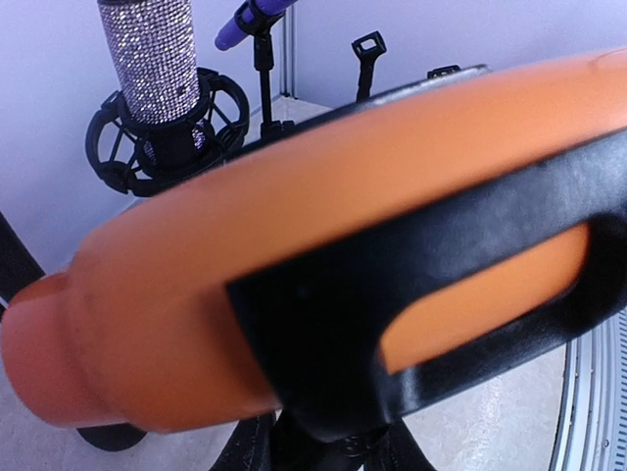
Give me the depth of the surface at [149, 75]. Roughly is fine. 131 mm.
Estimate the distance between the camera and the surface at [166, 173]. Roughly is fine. 180 mm.
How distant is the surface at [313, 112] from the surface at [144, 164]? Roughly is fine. 654 mm.
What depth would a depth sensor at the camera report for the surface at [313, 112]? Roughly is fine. 778 mm.
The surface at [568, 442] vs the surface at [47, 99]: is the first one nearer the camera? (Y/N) Y.
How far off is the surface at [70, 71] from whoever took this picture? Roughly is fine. 356 mm.
